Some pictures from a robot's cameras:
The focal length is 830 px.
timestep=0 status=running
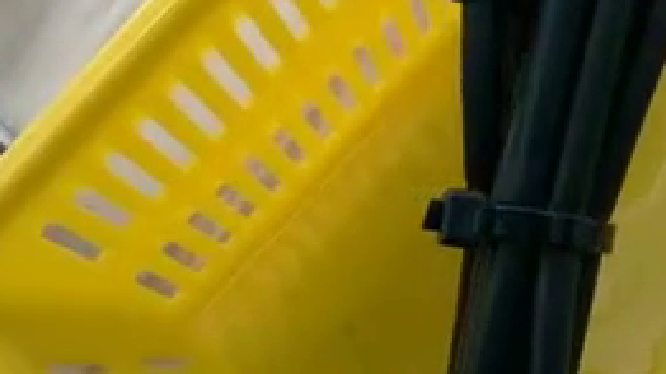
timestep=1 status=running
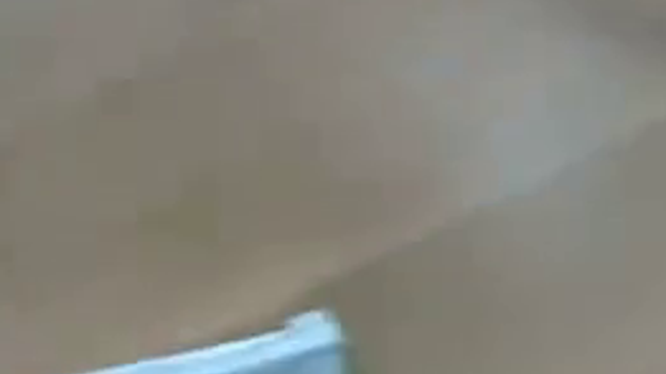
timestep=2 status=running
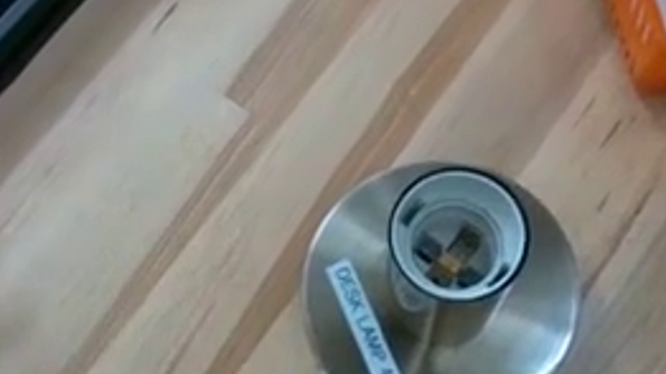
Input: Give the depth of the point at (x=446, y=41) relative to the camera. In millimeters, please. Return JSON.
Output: {"value_mm": 343}
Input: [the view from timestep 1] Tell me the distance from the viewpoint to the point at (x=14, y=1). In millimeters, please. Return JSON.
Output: {"value_mm": 137}
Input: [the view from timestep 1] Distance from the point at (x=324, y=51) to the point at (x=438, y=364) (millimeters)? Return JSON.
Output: {"value_mm": 61}
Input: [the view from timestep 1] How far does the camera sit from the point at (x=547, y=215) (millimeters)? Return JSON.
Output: {"value_mm": 155}
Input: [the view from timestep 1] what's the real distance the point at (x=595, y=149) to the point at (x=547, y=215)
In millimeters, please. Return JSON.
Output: {"value_mm": 16}
